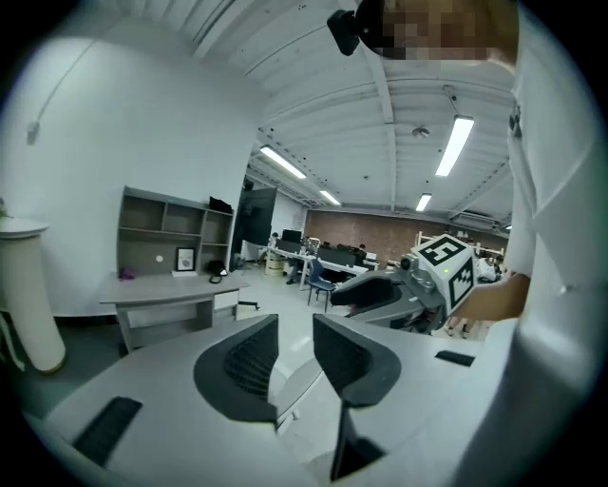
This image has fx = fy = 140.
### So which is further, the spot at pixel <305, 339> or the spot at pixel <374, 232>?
The spot at pixel <374, 232>.

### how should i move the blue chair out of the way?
lift it by the backrest

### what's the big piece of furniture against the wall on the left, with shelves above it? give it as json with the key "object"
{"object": "desk"}

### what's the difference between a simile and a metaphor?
a simile compares things using words like "like" or "as", while a metaphor says one thing is another.

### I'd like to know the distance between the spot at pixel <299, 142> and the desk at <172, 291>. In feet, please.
9.5 feet.

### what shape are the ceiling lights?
long, thin rectangles

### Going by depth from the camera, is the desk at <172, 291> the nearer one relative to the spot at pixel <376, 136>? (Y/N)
Y.

